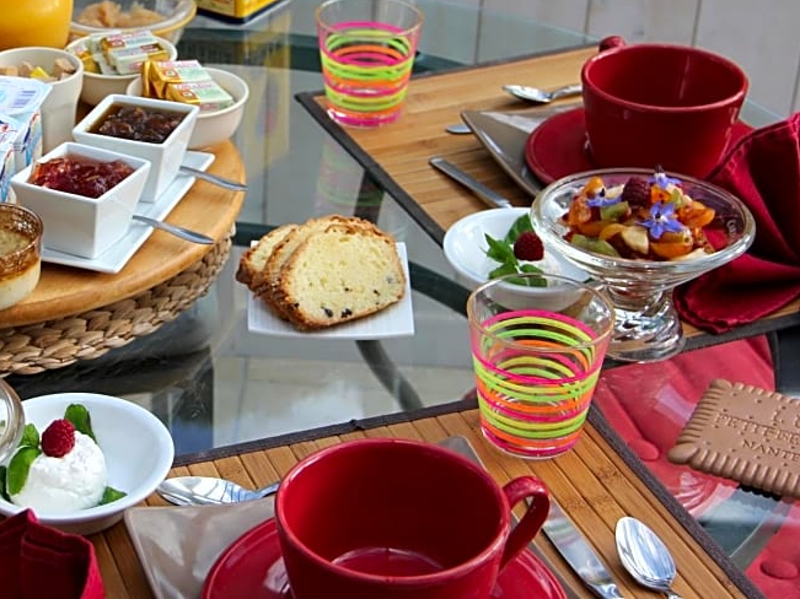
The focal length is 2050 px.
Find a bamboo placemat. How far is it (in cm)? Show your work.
Pixel: (430, 135)
Edges: (374, 174), (595, 52)
Span in pixels = √((595 − 374)² + (174 − 52)²) = 252 px
Physical span ≈ 19.9 cm
Depth = focal length × physical span ÷ span in pixels = 2050 × 19.9 ÷ 252 = 161.9 cm
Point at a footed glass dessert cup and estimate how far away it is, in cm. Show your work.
Pixel: (662, 235)
Edges: (545, 188), (697, 276)
Span in pixels = √((697 − 545)² + (276 − 188)²) = 176 px
Physical span ≈ 11.7 cm
Depth = focal length × physical span ÷ span in pixels = 2050 × 11.7 ÷ 176 = 136.3 cm
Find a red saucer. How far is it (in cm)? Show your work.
Pixel: (573, 149)
Edges: (526, 151), (752, 129)
Span in pixels = √((752 − 526)² + (151 − 129)²) = 227 px
Physical span ≈ 17.2 cm
Depth = focal length × physical span ÷ span in pixels = 2050 × 17.2 ÷ 227 = 155.3 cm
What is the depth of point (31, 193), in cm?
136.4
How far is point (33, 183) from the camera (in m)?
1.381
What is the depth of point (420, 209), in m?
1.509
